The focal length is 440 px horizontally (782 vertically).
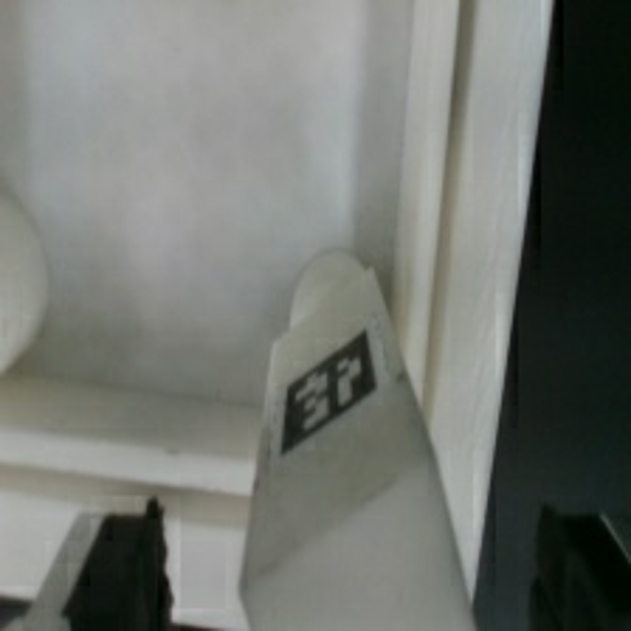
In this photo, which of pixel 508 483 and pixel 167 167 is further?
pixel 508 483

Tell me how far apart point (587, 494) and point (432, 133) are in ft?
0.376

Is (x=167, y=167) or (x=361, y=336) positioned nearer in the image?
(x=361, y=336)

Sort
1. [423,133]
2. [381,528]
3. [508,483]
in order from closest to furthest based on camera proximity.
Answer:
[381,528], [423,133], [508,483]

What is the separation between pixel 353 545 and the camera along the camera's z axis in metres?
0.064

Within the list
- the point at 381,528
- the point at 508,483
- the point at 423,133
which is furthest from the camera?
the point at 508,483

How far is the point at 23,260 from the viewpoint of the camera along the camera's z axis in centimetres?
14.2

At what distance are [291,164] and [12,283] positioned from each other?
0.289 feet

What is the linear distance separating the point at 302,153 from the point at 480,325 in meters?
0.065

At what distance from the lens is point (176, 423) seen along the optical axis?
149 mm

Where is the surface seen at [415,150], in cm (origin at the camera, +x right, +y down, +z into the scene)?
(2.9, -2.8, 13.7)

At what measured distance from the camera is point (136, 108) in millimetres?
146

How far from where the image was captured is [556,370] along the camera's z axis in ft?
0.558

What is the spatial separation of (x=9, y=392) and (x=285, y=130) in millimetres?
103

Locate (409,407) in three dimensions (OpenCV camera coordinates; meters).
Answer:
(0.015, 0.009, 0.074)

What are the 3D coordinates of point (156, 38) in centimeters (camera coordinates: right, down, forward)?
(-5.2, -4.9, 14.3)

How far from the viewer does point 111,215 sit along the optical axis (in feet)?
0.492

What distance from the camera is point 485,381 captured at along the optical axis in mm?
140

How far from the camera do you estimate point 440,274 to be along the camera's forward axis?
13.5 centimetres

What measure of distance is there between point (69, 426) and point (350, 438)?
0.343 feet

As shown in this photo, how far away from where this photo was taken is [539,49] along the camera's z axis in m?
0.127

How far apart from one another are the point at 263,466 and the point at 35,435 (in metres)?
0.090

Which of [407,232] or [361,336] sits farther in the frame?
[407,232]
